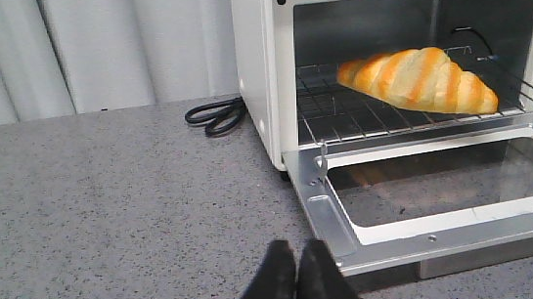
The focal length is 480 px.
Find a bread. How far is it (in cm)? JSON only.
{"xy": [412, 79], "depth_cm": 44.0}
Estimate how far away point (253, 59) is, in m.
0.479
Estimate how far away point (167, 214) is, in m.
0.455
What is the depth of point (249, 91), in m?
0.539
